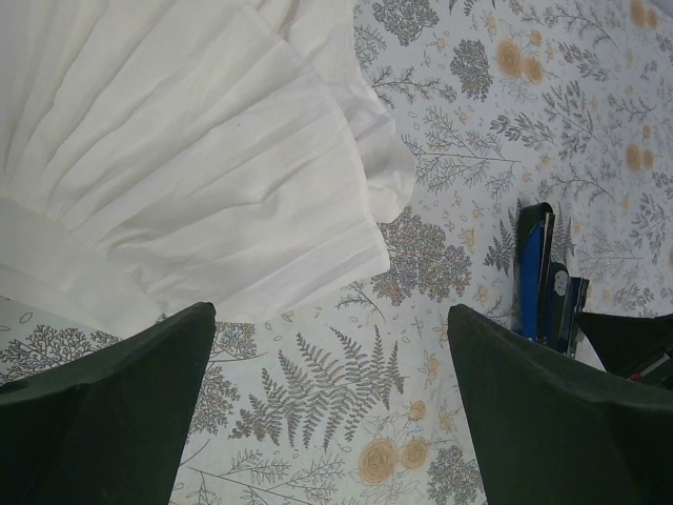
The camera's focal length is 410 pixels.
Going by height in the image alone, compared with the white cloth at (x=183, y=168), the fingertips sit lower.
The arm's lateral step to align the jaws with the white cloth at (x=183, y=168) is 0.092 meters left.
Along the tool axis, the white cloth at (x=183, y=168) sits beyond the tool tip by 0.124 meters.
